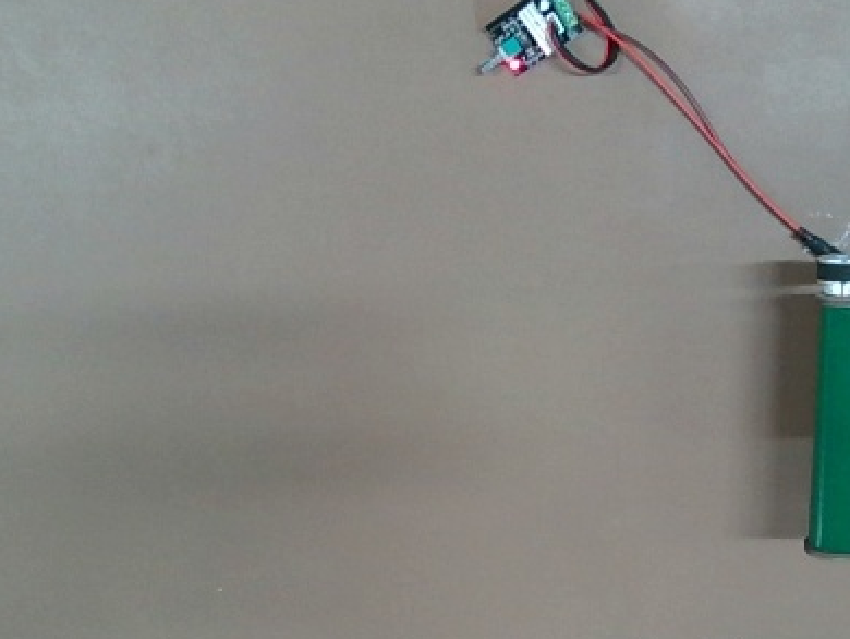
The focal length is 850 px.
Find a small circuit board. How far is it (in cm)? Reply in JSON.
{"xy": [528, 31], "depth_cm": 50.4}
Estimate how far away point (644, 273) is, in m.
0.541
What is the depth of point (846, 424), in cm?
48.6
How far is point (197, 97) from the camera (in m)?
0.530
